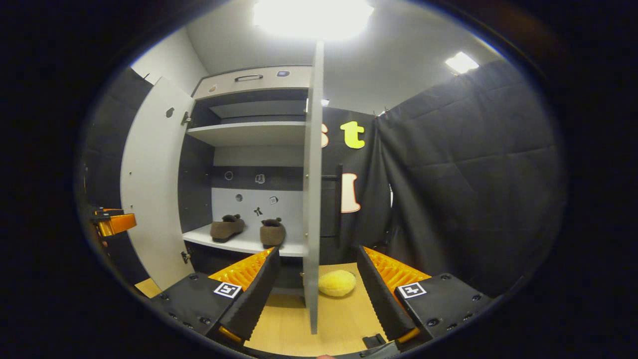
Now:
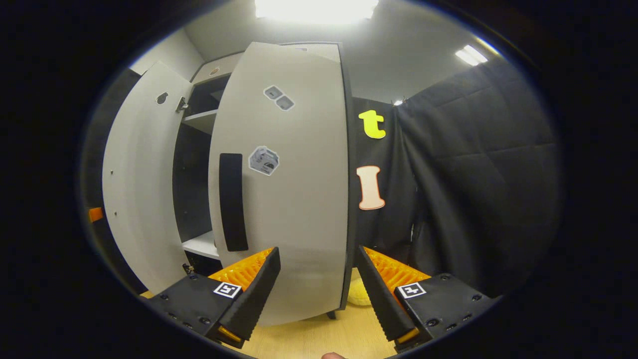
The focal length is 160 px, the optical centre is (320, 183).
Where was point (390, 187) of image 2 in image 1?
[366, 193]
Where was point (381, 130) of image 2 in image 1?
[361, 141]
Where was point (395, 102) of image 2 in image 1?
[377, 114]
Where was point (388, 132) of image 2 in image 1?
[367, 142]
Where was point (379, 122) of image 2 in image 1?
[359, 133]
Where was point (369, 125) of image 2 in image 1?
[349, 135]
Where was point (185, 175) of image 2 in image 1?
[188, 177]
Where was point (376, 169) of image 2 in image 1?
[353, 176]
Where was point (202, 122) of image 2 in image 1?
[205, 134]
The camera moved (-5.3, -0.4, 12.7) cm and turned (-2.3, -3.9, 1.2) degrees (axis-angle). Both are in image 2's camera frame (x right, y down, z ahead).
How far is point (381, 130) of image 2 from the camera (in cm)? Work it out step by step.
Match in image 1: (361, 141)
Lens distortion: too large to triangulate
Depth ~ 113.1 cm
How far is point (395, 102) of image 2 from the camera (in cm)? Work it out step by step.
Match in image 1: (377, 114)
Lens distortion: too large to triangulate
Depth ~ 120.1 cm
